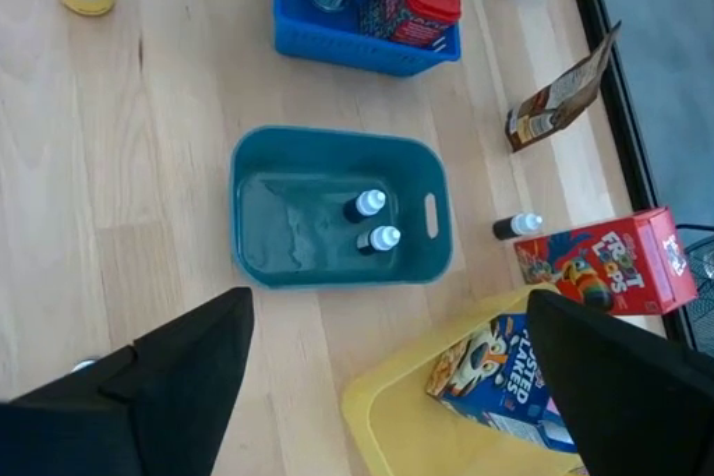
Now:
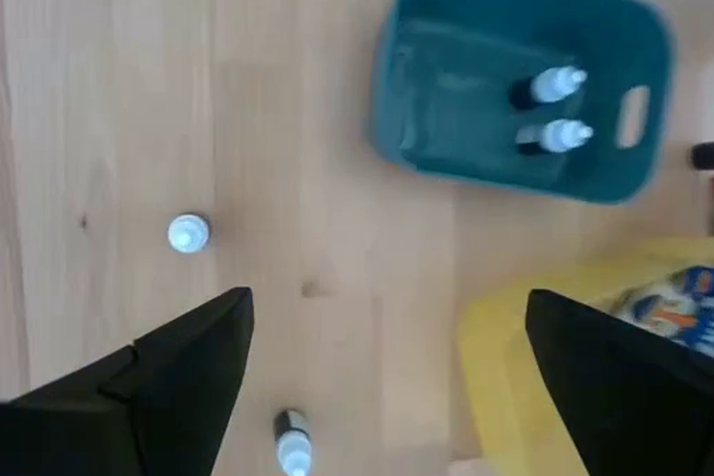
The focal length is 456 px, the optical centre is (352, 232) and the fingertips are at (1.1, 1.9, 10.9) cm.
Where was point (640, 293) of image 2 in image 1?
[475, 344]
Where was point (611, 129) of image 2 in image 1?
[424, 225]
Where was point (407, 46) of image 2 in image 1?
[256, 191]
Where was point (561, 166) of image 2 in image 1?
[394, 260]
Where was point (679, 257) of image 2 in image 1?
[494, 310]
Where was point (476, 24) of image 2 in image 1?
[306, 167]
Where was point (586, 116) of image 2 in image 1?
[402, 219]
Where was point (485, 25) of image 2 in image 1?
[313, 167]
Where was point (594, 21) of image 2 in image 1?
[386, 155]
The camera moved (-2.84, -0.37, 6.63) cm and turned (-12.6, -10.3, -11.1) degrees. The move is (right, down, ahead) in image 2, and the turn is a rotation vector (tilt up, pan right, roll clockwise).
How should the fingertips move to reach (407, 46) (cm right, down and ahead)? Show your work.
Same point in image 1: (256, 191)
Lens distortion: small
Corrected for the turn = (256, 191) rotated by (12.6, 10.3, 11.1) degrees = (356, 78)
Shift in x = 356 - 407 = -51 px
Pixels from centre = 356 - 352 = 4 px
Depth = (focal length * move right - pixels from centre * move ahead) / shift = (456 * (-2.84) - 4 * 6.63) / (-51) = (-1295.04 - 26.52) / (-51) = -1321.56 / (-51) = 25.9 cm
Right of the camera = (x - centre x) * depth / focal length = (407 - 352) * 25.9 / 456 = 3.1 cm
Down from the camera = (y - centre y) * depth / focal length = (46 - 232) * 25.9 / 456 = -10.6 cm
From the fingertips = (right, down, depth) - fingertips = (3.1, -10.6, 25.9) - (1.1, 1.9, 10.9) = (2.0, -12.5, 15.0) cm
Between the fingers? no
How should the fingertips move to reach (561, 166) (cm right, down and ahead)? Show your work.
Same point in image 1: (394, 260)
Lens distortion: small
Corrected for the turn = (394, 260) rotated by (12.6, 10.3, 11.1) degrees = (483, 175)
Shift in x = 483 - 561 = -78 px
Pixels from centre = 483 - 352 = 131 px
Depth = (focal length * move right - pixels from centre * move ahead) / shift = (456 * (-2.84) - 131 * 6.63) / (-78) = (-1295.04 - 868.53) / (-78) = -2163.57 / (-78) = 27.7 cm
Right of the camera = (x - centre x) * depth / focal length = (561 - 352) * 27.7 / 456 = 12.7 cm
Down from the camera = (y - centre y) * depth / focal length = (166 - 232) * 27.7 / 456 = -4.0 cm
From the fingertips = (right, down, depth) - fingertips = (12.7, -4.0, 27.7) - (1.1, 1.9, 10.9) = (11.6, -5.9, 16.8) cm
Between the fingers? no
